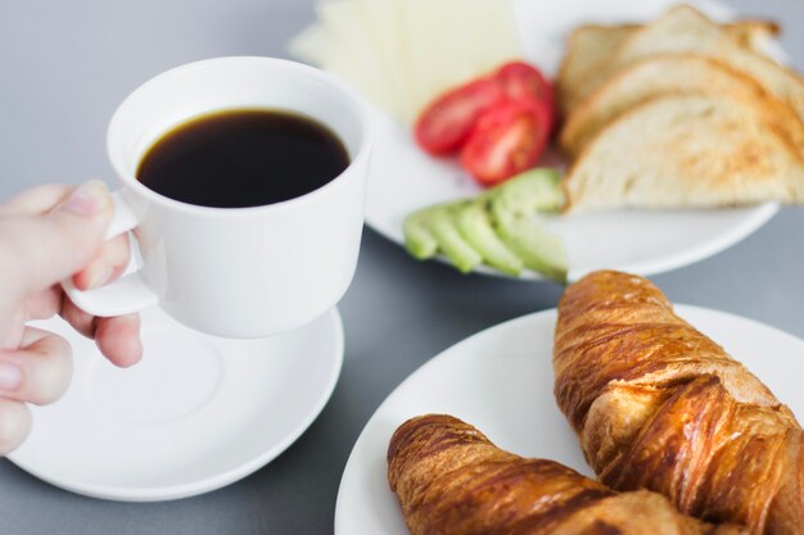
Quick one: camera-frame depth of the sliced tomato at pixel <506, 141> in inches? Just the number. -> 23.4
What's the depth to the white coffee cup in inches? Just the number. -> 15.7
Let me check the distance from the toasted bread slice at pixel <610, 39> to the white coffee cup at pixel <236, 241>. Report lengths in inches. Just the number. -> 11.9
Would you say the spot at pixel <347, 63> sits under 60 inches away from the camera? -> yes
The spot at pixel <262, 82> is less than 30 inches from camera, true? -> yes
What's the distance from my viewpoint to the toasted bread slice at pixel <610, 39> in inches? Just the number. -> 25.4
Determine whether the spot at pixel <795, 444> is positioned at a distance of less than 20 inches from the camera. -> yes
